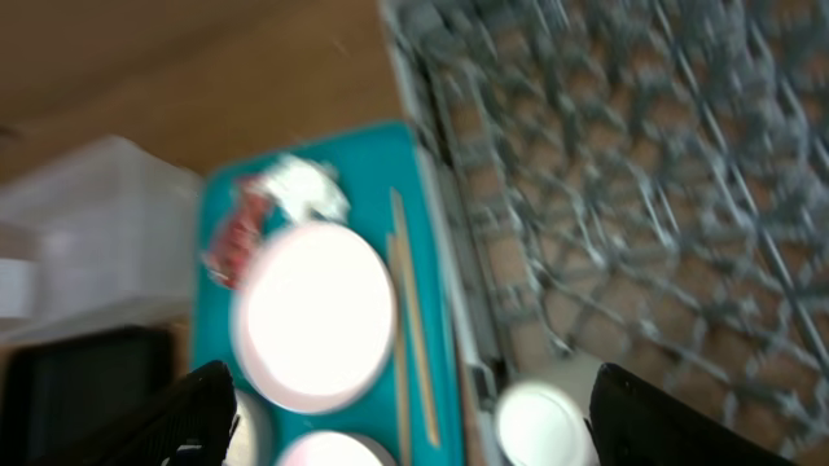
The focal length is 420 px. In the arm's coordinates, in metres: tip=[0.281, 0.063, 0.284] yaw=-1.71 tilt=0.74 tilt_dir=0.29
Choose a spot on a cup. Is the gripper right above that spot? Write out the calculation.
Cup: pixel (544, 421)
Going straight down, the gripper lands at: (533, 346)
Gap right in the picture ≈ 0.013 m
Gap up in the picture ≈ -0.039 m
Picture right, in the arm's axes = (cos(yaw), sin(yaw)) = (cos(-1.71), sin(-1.71)) = (-0.139, -0.990)
Picture up, in the arm's axes = (-sin(yaw), cos(yaw)) = (0.990, -0.139)
Move = gap right × picture right + gap up × picture up = 0.013 × (-0.139, -0.990) + (-0.039) × (0.990, -0.139) = (-0.040, -0.007) m
New position = tip + move = (0.281, 0.063) + (-0.040, -0.007) = (0.241, 0.056) m
Distance to move = √((-0.040)² + (-0.007)²) = 0.041 m
Lined up (within 0.02 m)? 0.041 ≥ 0.02, so no
